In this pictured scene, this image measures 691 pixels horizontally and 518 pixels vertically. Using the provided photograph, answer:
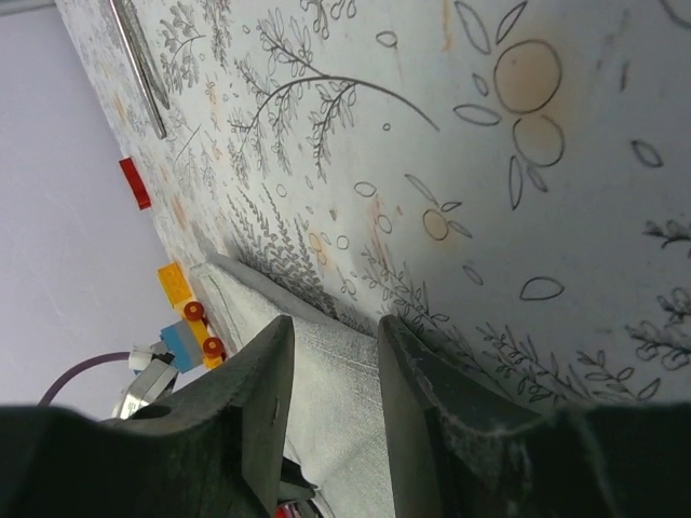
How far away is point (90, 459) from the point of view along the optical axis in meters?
0.036

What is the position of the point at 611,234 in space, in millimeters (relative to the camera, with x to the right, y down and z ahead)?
(41, -4, 72)

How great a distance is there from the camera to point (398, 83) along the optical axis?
10.0 centimetres

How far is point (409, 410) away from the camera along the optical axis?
84mm

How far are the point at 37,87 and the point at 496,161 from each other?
89.9 cm

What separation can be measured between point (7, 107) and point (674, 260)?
0.934m

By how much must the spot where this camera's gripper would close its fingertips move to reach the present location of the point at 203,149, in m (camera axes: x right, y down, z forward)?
(-0.080, -0.084, 0.122)

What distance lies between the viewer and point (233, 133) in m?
0.212

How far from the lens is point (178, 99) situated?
0.277m

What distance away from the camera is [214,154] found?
25.8 cm

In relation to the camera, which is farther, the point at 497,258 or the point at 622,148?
the point at 497,258

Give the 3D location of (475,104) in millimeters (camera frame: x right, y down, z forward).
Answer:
(23, -28, 84)

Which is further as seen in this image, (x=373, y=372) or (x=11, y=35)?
(x=11, y=35)

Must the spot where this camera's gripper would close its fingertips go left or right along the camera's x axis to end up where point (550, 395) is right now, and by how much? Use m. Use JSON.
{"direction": "right", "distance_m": 0.047}

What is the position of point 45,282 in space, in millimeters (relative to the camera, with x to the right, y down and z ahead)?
(-529, 41, 809)

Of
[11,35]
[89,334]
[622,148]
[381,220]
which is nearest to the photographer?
[622,148]

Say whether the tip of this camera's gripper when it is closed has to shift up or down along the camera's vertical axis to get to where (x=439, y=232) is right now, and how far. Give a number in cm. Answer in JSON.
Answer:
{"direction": "up", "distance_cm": 2.6}

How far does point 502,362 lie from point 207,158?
22.0cm

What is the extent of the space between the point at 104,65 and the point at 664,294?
0.584 meters

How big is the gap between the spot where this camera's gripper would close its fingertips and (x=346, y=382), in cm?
6.2

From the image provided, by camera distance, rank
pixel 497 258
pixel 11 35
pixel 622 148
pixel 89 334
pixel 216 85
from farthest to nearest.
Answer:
pixel 89 334 → pixel 11 35 → pixel 216 85 → pixel 497 258 → pixel 622 148

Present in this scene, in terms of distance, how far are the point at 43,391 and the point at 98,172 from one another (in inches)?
16.24

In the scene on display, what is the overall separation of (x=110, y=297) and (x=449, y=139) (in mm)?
901

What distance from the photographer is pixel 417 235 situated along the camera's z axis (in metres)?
0.118

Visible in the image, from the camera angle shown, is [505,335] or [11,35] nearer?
[505,335]

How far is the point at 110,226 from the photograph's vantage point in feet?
2.762

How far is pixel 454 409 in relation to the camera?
0.236 feet
